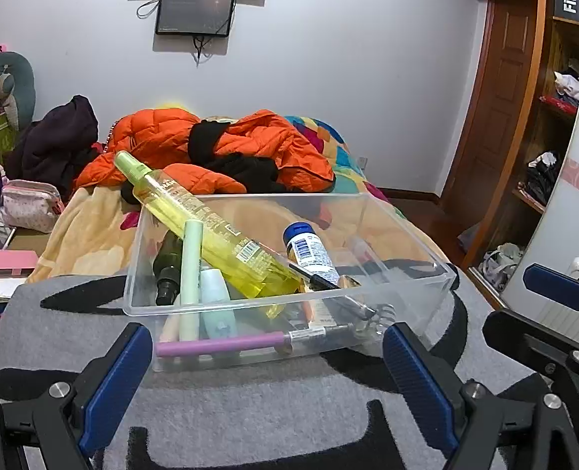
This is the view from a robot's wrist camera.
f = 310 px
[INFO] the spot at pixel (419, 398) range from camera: 3 inches.
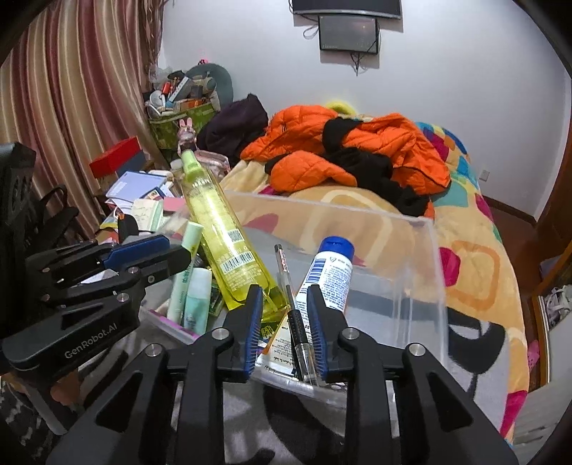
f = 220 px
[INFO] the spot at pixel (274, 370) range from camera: 6 inches.
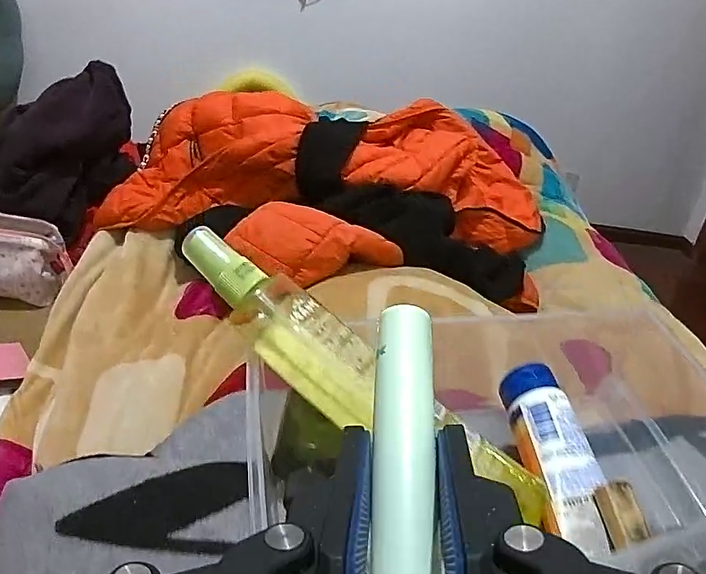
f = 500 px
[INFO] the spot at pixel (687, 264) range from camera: 84 inches.
